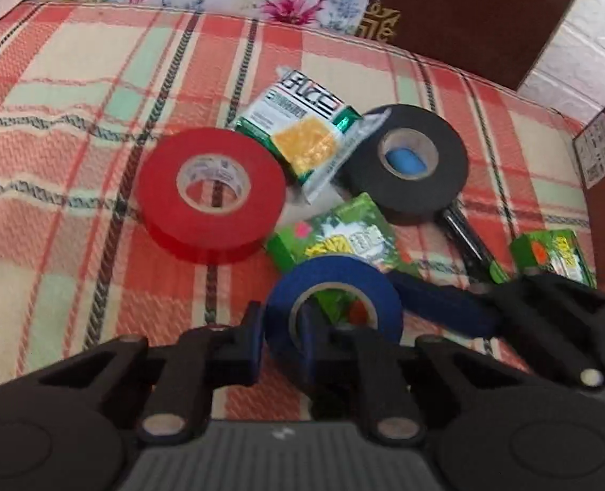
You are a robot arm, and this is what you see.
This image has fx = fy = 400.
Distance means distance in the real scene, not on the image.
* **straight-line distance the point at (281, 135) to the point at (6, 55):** 223 mm
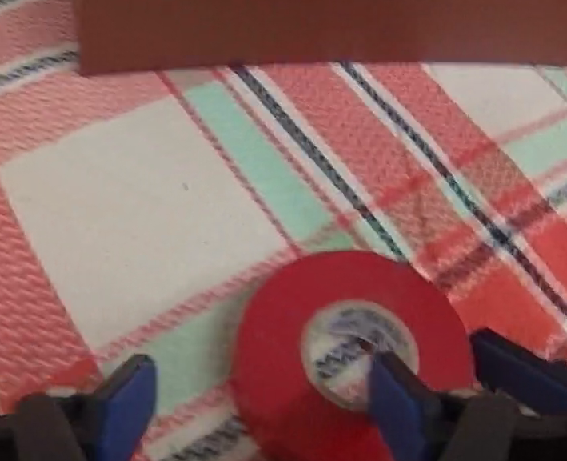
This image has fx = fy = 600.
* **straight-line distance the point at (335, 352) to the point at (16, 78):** 165 mm
